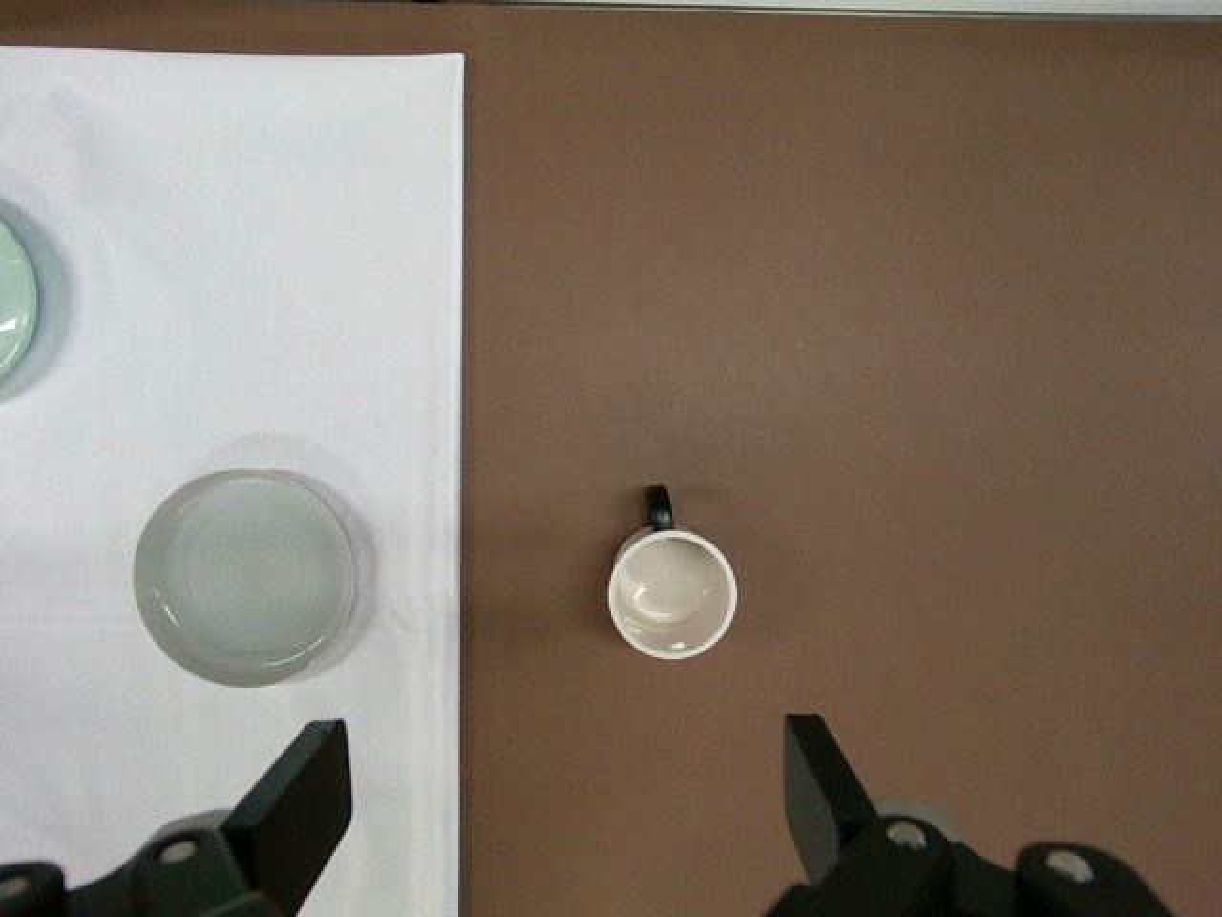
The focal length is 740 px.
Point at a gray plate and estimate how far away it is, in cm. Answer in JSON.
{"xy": [245, 575], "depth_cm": 62.2}
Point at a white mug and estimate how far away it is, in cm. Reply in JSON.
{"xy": [673, 595], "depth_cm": 62.1}
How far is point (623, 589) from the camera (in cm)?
62.1
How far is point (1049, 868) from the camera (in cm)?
9.4
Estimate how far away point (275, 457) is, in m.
0.625
